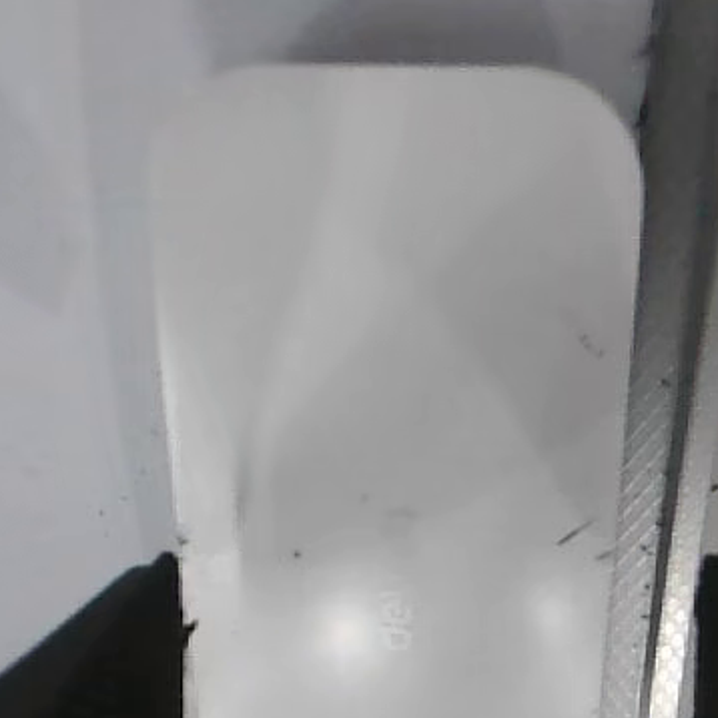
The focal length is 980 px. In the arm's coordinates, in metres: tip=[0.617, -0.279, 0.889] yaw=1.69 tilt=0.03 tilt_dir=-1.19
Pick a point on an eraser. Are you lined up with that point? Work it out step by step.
Eraser: at (400, 520)
Where the gripper would land: (435, 556)
Error right in the image ≈ -0.004 m
Error up in the image ≈ 0.006 m
Image right, in the arm's axes = (cos(yaw), sin(yaw)) = (cos(1.69), sin(1.69)) = (-0.119, 0.993)
Image up, in the arm's axes = (-sin(yaw), cos(yaw)) = (-0.993, -0.119)
Move = error right × image right + error up × image up = -0.004 × (-0.119, 0.993) + 0.006 × (-0.993, -0.119) = (-0.005, -0.005) m
Goal = tip + move = (0.617, -0.279) + (-0.005, -0.005) = (0.612, -0.284) m
Length of the move = √((-0.005)² + (-0.005)²) = 0.007 m
Lined up (within 0.02 m)? 0.007 < 0.02, so yes
